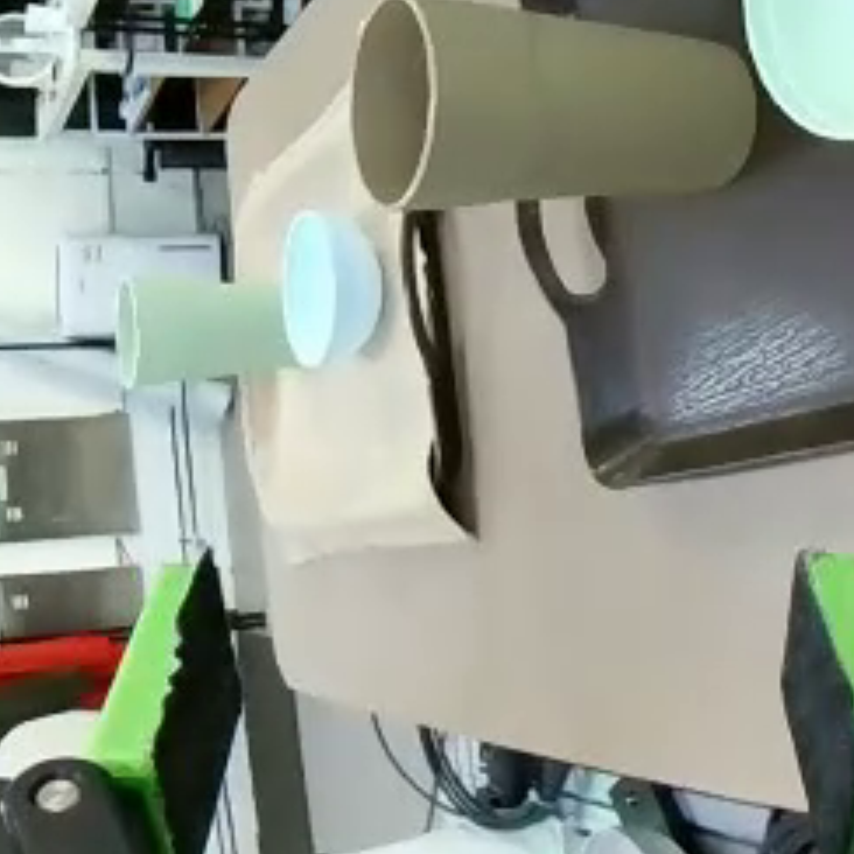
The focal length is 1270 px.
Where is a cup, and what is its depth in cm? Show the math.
Pixel: (477, 103)
Endpoints: (553, 19), (553, 197)
Span in pixels = 197 - 19 = 178 px
Physical span ~ 7.3 cm
Depth = focal length * physical span / span in pixels = 1270 * 7.3 / 178 = 52.1 cm
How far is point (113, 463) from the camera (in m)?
3.907
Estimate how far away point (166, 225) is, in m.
4.142
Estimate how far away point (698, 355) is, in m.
0.650
